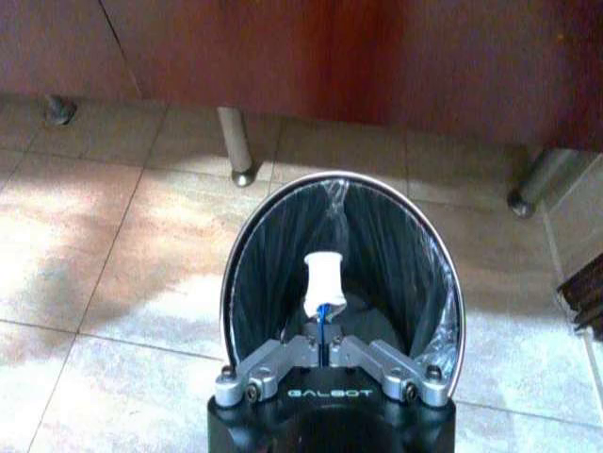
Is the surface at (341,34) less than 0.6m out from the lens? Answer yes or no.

yes

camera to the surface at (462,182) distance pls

0.681m or so.

